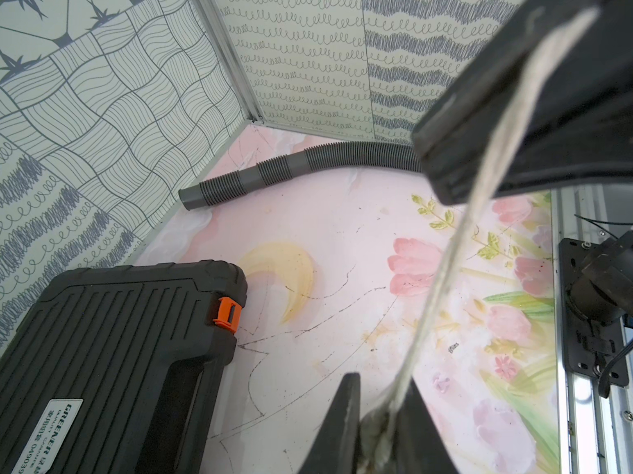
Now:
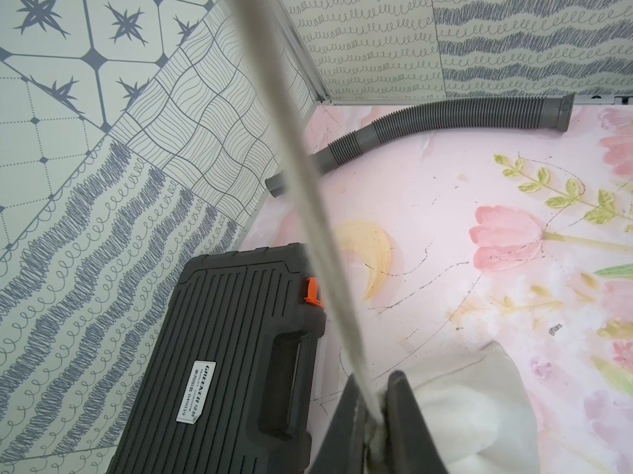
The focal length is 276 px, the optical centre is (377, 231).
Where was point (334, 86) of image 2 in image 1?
[269, 109]
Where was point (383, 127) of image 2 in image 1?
[314, 156]
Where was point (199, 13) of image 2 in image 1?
[122, 4]
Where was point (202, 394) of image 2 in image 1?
[56, 442]
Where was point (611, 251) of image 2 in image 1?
[496, 282]
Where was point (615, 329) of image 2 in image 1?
[497, 346]
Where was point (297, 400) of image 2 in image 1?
[191, 437]
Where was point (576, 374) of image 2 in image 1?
[468, 386]
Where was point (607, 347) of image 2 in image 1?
[491, 361]
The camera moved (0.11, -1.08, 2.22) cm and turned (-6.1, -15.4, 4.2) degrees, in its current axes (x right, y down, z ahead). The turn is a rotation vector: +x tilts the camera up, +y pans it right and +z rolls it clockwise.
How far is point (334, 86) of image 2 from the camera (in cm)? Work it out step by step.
Match in image 1: (269, 109)
Lens distortion: small, but non-square pixels can throw off triangulation
Depth by eye ~ 73.2 cm
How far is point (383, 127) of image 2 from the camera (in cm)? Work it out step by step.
Match in image 1: (314, 156)
Lens distortion: small, but non-square pixels can throw off triangulation
Depth by eye ~ 54.0 cm
